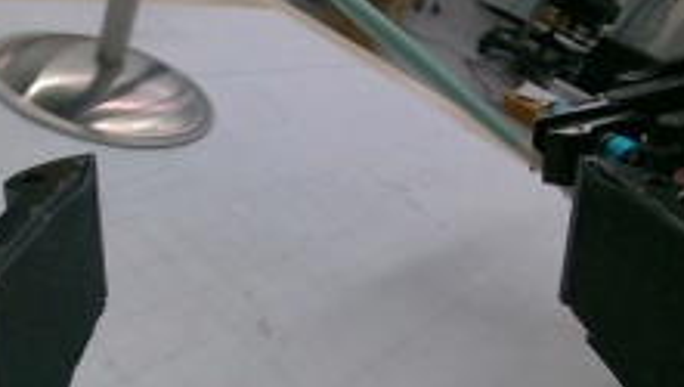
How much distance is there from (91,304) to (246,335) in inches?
7.90

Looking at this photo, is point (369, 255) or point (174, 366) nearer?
point (174, 366)

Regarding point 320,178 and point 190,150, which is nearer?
point 190,150

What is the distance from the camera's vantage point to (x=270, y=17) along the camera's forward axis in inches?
27.24

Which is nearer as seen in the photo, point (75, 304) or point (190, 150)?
point (75, 304)

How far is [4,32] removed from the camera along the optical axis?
429 millimetres

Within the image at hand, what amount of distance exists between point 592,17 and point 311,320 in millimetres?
3738

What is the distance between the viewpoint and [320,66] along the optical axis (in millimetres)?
619

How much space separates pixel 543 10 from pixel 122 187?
3643mm

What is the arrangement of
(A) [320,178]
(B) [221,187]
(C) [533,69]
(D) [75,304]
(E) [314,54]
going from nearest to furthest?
(D) [75,304], (B) [221,187], (A) [320,178], (E) [314,54], (C) [533,69]

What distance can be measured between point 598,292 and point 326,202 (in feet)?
1.04

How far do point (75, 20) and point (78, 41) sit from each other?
7.1cm

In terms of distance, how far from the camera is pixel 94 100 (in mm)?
383

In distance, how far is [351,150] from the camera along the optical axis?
19.31 inches

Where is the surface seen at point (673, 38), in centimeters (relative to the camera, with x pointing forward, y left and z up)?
(345.0, -161.3, 76.4)

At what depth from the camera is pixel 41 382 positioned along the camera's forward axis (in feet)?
0.24

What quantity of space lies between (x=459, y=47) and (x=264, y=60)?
10.386 feet

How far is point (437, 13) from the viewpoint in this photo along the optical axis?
4084 mm

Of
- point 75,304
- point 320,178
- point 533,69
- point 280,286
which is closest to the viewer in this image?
point 75,304

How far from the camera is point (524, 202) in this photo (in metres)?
0.54

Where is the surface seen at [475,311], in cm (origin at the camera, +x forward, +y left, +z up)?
(37.6, -7.1, -6.3)

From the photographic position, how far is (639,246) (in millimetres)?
90

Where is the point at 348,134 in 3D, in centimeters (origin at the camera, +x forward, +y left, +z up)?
(51.0, -0.3, 4.5)
